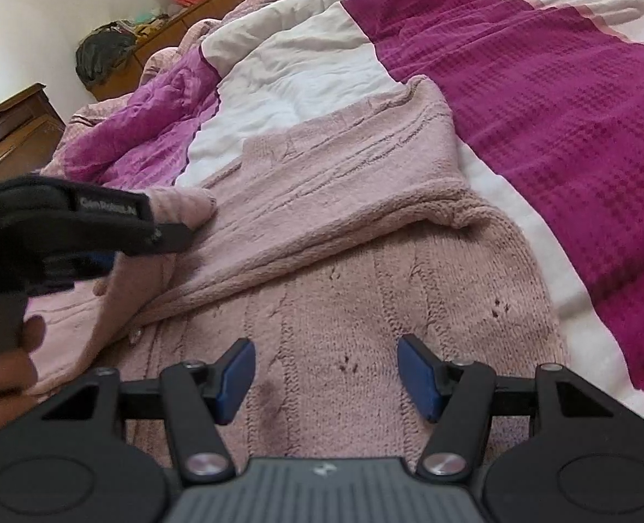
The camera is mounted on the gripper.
Q1. Depth to the spot at (247,227), please. Tell me briefly.
A1. 25.0 centimetres, roughly.

Q2. Tell me how far it is between the spot at (252,218) and the spot at (247,227). Tell me briefly.
A2. I get 1.0 centimetres.

Q3. is the spot at (463,278) further away than 30 centimetres from cam
A3. No

Q4. Of the spot at (567,17) and the spot at (562,145), which one is farther from the camera? Tell me briefly.
A4. The spot at (567,17) is further.

Q5. What depth does the camera see the spot at (622,80) at? Tell me briefly.
A5. Looks like 18.2 centimetres.

Q6. Straight-line distance, the spot at (567,17) to the spot at (562,145)? Tell me briefly.
A6. Approximately 19.3 centimetres.

Q7. Based on this photo, what's the distance between the spot at (178,384) and the spot at (463,278)? Tell me briefly.
A7. I'd say 11.0 centimetres.

Q8. Tell me which of the spot at (178,384) and the spot at (252,218) is more distant from the lens. Tell me briefly.
A8. The spot at (252,218), by depth.

